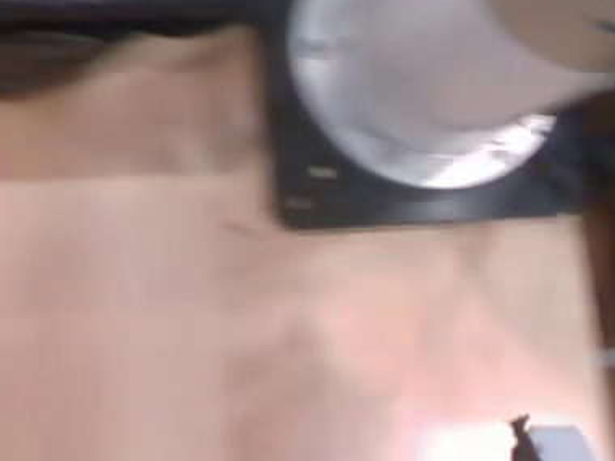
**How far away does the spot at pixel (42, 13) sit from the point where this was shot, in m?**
Somewhere near 0.296 m.

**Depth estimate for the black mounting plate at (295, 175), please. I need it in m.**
It's about 0.400 m away.

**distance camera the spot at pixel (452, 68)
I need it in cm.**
Looks like 33.5 cm.

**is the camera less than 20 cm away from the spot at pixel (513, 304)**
No.

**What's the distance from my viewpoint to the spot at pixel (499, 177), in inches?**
It's roughly 16.9 in from the lens.

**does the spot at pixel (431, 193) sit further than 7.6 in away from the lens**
Yes.

